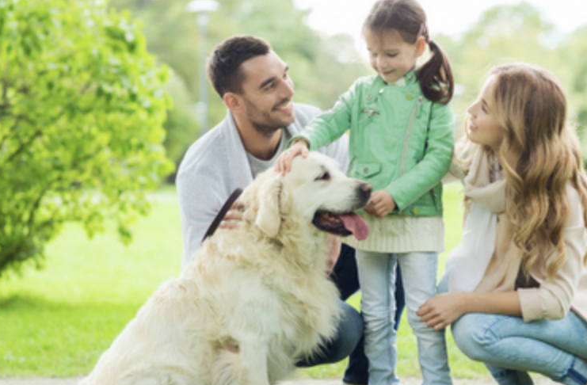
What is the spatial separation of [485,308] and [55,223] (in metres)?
6.18

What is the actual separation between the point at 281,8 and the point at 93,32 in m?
42.7

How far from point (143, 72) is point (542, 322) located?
561 centimetres

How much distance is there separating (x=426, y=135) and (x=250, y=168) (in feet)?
4.40

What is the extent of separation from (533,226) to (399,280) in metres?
1.27

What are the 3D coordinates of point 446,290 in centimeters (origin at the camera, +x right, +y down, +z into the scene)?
(82, 53, 399)

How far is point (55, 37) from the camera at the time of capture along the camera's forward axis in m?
7.93

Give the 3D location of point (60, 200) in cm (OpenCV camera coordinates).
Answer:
(-277, 10, 886)

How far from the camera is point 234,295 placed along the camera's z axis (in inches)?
148

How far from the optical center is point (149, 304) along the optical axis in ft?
12.8

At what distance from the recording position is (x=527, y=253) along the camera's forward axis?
3.72 meters

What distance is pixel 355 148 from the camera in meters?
4.06

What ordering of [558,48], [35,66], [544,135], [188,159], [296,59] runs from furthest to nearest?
[558,48] > [296,59] > [35,66] > [188,159] > [544,135]

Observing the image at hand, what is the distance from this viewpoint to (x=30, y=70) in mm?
8228

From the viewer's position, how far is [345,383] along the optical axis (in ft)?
15.2

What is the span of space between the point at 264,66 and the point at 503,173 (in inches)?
65.7

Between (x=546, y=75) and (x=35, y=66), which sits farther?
(x=35, y=66)

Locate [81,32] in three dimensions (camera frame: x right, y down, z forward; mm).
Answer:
(-2275, -1711, 7978)

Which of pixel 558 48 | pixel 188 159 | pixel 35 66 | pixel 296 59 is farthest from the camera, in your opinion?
pixel 558 48

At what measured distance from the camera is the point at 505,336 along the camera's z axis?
12.2 feet

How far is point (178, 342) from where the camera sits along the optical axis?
3763 millimetres

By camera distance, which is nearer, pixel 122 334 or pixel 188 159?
pixel 122 334

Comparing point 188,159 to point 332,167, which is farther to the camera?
point 188,159
